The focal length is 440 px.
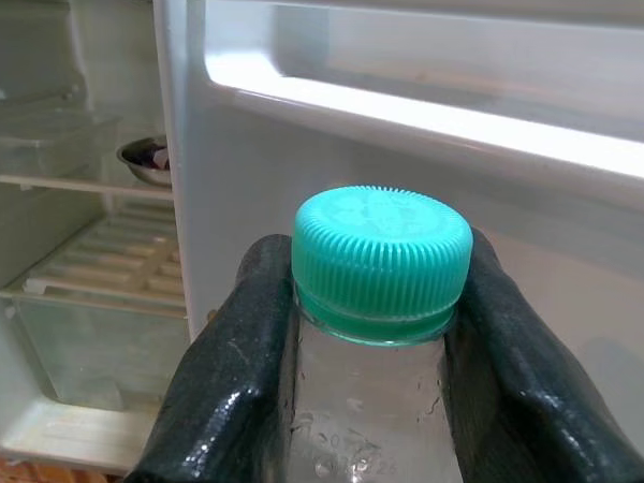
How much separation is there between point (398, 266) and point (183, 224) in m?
0.200

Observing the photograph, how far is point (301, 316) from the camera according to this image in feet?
0.244

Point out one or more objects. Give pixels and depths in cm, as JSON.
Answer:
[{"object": "bottle", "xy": [378, 308], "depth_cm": 6.5}]

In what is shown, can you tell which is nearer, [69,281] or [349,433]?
[349,433]

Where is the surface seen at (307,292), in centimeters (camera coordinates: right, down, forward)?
(-0.2, 0.8, 7.1)

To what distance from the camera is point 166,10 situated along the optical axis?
0.630 ft

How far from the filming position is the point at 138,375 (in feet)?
2.201

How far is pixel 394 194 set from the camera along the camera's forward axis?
0.088 m

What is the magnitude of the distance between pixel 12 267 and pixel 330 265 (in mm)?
718

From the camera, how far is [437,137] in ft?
0.478

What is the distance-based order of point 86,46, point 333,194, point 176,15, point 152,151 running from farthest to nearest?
point 86,46
point 152,151
point 176,15
point 333,194

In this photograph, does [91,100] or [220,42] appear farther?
[91,100]

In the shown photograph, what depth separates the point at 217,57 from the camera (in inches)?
8.02

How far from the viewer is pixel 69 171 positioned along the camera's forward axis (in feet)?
1.762

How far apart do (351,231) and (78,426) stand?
788 millimetres

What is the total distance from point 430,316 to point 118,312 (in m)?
0.612

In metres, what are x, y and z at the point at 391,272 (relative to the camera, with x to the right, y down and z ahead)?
(0.010, 0.004, 0.063)

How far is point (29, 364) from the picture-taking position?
0.683 m
